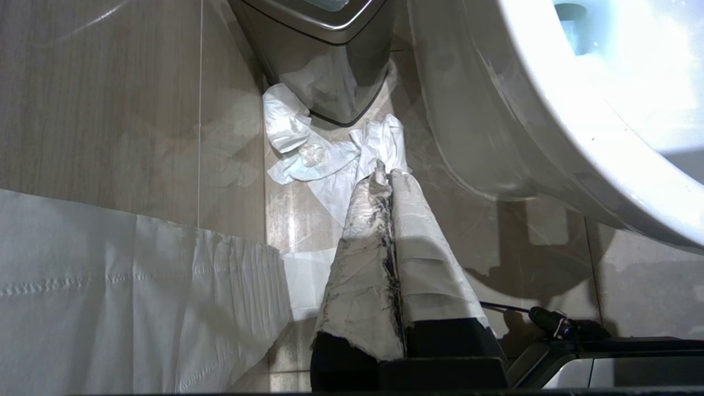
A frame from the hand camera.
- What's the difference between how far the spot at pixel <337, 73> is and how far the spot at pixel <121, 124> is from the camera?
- 25.5 cm
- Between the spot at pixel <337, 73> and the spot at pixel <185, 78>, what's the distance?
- 22.4 cm
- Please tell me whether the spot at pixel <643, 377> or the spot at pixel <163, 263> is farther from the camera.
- the spot at pixel <643, 377>
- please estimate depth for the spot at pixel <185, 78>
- 35.6 cm
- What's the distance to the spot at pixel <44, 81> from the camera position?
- 19.6 cm
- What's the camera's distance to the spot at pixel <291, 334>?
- 59.3 cm
